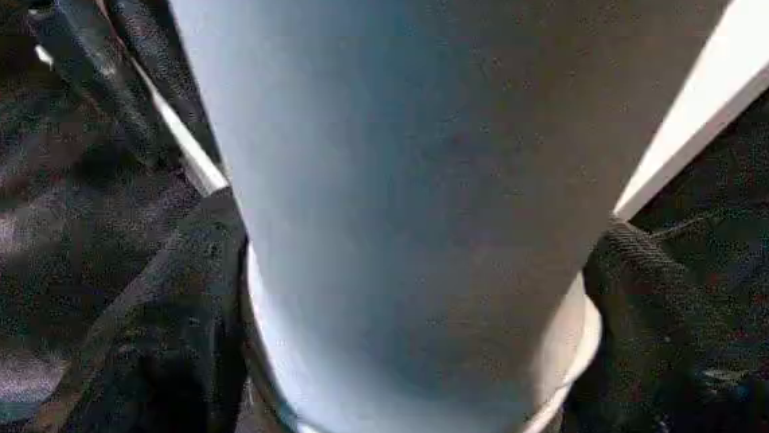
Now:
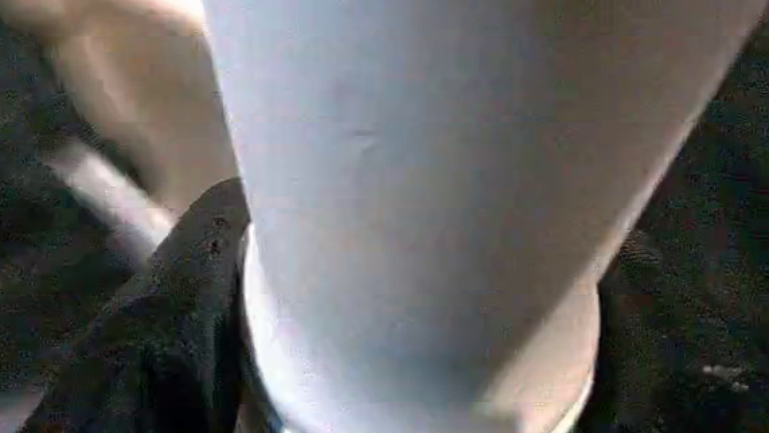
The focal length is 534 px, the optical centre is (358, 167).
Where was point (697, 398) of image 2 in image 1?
on the gripper
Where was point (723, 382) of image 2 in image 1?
on the gripper
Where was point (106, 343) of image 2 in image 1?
on the gripper
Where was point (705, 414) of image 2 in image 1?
on the gripper
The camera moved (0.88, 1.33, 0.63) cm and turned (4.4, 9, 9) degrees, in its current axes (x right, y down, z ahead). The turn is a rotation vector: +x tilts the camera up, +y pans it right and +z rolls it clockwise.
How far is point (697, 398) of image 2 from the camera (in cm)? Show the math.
In image 1: it moves with the camera, so can't triangulate
Depth ≈ 6.3 cm
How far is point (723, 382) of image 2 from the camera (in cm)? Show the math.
In image 1: it moves with the camera, so can't triangulate
Depth ≈ 6.2 cm
